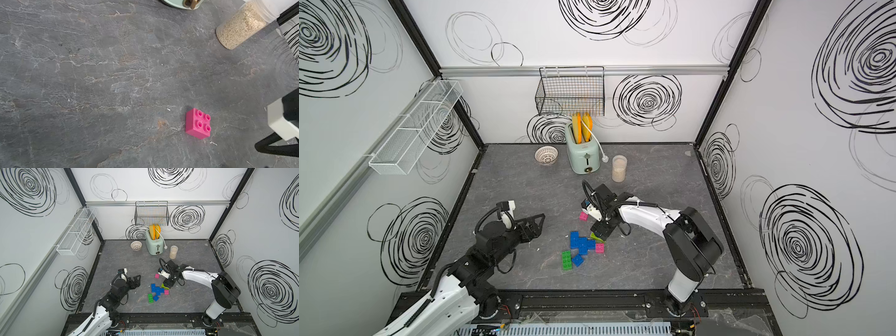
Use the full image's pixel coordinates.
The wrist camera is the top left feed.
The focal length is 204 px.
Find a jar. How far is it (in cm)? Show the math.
Pixel: (243, 26)
Endpoints: (237, 11), (255, 33)
Size in pixels = sqrt((255 - 237)^2 + (33 - 11)^2) = 28 px
True size: about 5.9 cm
Distance from the camera = focal length * true size / size in pixels = 204 * 5.9 / 28 = 43.0 cm
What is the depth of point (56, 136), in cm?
20.4
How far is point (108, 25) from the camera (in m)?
0.31
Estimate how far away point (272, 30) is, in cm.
75.0
